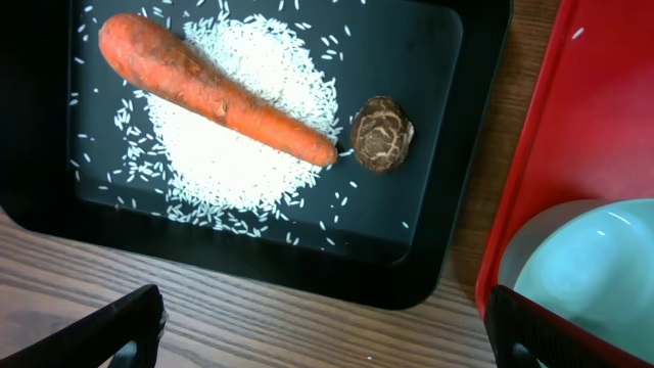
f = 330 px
Q1. what depth is pixel (477,232) at
A1. 0.218m

Q2. What is the depth value of pixel (37,238)?
A2. 0.248m

Q3. How far from the camera would you say pixel (481,242) is?
A3. 0.219m

Q4. Between pixel (57,93) and pixel (91,273), which is further from where the shot was taken?
A4. pixel (91,273)

Q5. How far into the scene is pixel (65,121), counting from the camera?
A5. 0.224m

Q6. Camera distance of pixel (96,79)?
A6. 0.218m

